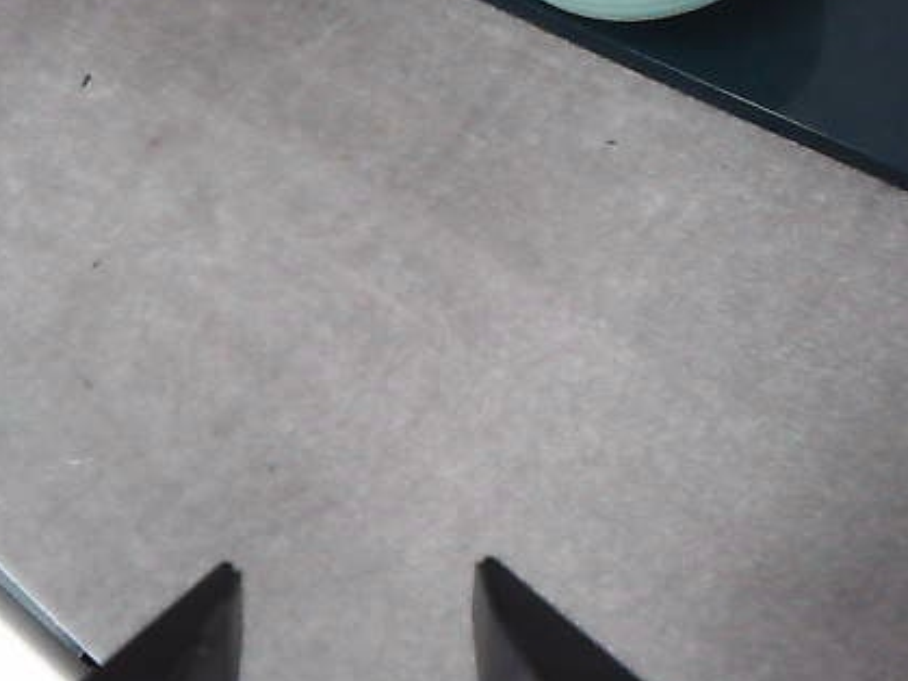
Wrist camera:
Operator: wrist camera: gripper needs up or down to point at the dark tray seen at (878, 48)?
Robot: Up.
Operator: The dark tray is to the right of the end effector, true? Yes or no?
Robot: Yes.
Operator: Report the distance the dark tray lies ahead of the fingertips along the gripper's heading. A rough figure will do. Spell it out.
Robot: One hundred ninety-eight millimetres.
